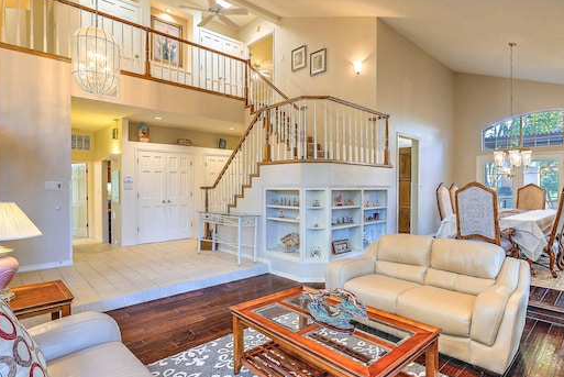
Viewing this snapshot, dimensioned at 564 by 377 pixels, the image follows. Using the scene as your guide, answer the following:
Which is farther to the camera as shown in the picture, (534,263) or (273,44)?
(273,44)

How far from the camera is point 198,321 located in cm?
336

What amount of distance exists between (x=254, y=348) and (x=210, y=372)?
342mm

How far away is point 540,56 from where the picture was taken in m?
5.07

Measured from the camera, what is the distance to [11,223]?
2204 millimetres

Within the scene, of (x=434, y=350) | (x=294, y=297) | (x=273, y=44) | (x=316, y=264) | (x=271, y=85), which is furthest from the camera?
(x=273, y=44)

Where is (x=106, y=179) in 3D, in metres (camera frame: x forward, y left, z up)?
(7.69, 3.90, 0.20)

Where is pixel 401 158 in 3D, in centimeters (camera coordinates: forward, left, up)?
(727, -275, 68)

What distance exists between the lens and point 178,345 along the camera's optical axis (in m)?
2.86

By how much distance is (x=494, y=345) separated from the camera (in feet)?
7.12

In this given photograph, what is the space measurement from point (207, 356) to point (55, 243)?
3809mm

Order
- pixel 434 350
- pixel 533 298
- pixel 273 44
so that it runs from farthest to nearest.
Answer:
1. pixel 273 44
2. pixel 533 298
3. pixel 434 350

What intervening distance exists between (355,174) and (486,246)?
2.50m

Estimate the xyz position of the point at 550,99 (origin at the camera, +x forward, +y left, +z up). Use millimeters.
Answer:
(6669, -5859, 1946)

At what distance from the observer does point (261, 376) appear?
2108 millimetres

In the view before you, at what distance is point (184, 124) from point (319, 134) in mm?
3039

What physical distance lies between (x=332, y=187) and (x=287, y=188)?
0.67m

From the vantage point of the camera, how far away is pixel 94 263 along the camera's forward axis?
5.42m

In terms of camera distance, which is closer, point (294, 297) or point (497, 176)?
point (294, 297)

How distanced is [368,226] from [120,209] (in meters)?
4.89

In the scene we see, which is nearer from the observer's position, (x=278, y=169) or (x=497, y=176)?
(x=278, y=169)

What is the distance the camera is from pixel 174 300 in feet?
13.1

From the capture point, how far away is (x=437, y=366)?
6.26 ft
